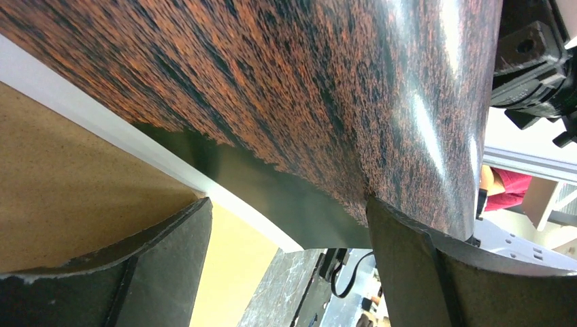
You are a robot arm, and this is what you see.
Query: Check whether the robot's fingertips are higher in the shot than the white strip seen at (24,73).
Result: No.
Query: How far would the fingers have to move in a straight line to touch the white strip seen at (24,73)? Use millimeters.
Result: 108 millimeters from the fingertips.
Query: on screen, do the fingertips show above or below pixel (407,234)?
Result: In the 2D image, the fingertips are above pixel (407,234).
